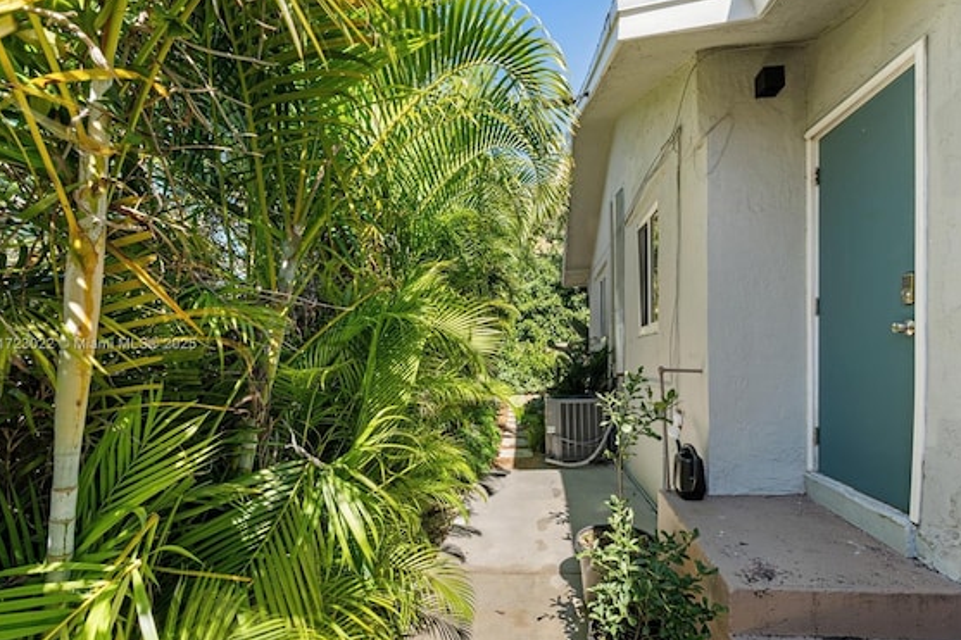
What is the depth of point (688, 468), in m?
3.309
